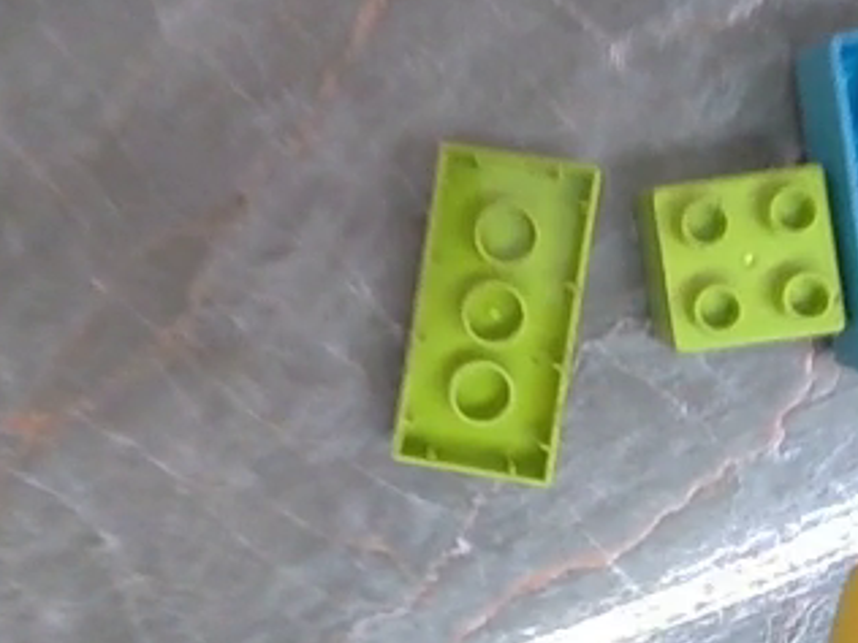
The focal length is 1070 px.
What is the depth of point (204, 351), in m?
0.23
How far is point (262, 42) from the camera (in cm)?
23.0
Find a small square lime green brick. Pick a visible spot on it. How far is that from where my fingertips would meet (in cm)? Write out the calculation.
Where the fingertips would meet: pixel (307, 609), depth ~ 9.4 cm
Small square lime green brick: pixel (737, 245), depth ~ 20.1 cm
Forward = object depth - fingertip depth = 20.1 - 9.4 = 10.7 cm
Right of the fingertips ~ 8.2 cm
Down from the fingertips ~ -2.9 cm
Total distance = sqrt(forward**2 + right**2 + down**2) = sqrt(10.7**2 + 8.2**2 + (-2.9)**2) = 13.8 cm
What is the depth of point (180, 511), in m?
0.23
